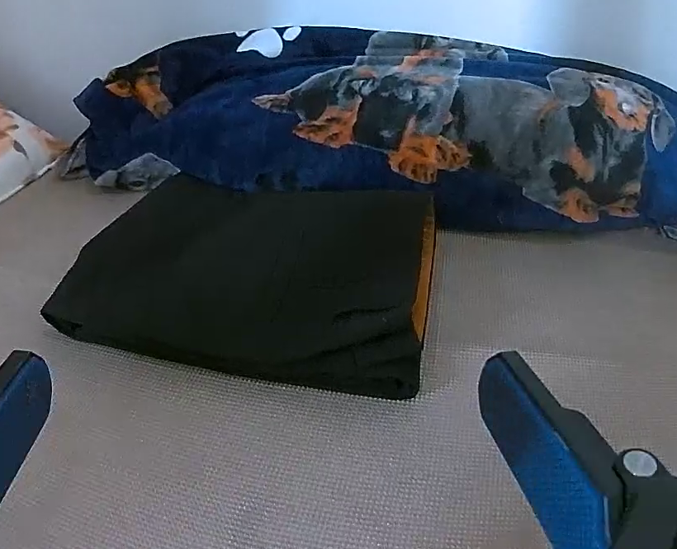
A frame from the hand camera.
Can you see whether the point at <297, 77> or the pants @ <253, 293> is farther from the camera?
point at <297, 77>
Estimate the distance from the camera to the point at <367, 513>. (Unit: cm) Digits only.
27.4
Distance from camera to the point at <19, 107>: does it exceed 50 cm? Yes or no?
yes
